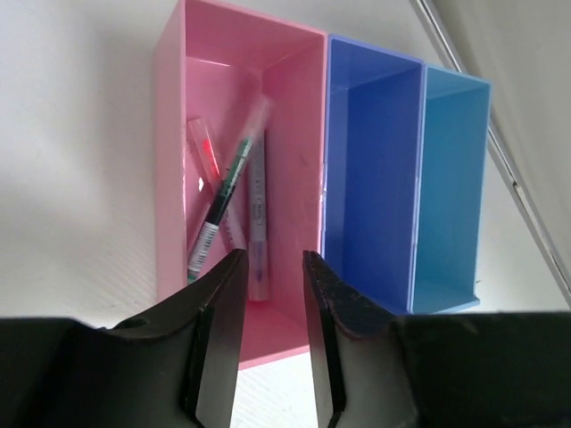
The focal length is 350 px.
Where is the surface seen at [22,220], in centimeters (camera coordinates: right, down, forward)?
(-13.8, 0.1, 18.0)

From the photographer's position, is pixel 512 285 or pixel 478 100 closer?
pixel 478 100

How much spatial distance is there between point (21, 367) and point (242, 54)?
0.667 ft

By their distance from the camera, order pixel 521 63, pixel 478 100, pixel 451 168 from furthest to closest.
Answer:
pixel 521 63, pixel 451 168, pixel 478 100

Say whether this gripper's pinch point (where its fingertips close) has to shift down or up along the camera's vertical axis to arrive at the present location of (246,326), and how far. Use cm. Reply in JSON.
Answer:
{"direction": "down", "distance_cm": 4.7}

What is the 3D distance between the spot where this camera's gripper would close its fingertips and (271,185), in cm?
8.8

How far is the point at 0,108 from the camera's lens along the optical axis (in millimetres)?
170

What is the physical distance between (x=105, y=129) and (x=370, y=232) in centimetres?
18.4

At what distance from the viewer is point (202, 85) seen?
21.3cm

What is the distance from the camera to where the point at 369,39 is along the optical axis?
28.4 centimetres

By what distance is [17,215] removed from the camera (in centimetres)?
17.8

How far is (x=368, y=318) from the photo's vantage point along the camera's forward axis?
7.5cm

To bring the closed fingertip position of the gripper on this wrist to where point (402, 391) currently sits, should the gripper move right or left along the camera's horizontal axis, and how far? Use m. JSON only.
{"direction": "right", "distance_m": 0.016}

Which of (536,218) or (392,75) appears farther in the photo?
(536,218)

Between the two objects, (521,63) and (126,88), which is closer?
(126,88)

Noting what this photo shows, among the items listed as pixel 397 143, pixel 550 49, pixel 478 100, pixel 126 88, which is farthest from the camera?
pixel 550 49

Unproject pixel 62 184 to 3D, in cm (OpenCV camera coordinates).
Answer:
(-12.0, -1.9, 18.5)

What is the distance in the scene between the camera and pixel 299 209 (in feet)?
0.661

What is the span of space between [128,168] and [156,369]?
173 mm

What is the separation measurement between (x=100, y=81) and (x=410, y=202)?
0.644 ft

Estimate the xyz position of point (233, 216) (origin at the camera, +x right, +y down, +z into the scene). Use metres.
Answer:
(-0.036, -0.002, 0.229)

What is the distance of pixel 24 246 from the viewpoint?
0.181 m

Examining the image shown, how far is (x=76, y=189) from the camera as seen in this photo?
18.8 centimetres

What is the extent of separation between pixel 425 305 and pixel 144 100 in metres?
0.229

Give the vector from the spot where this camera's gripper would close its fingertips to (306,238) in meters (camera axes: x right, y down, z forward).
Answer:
(0.016, -0.005, 0.047)

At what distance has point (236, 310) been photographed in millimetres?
114

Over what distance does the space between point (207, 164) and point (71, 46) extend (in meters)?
0.092
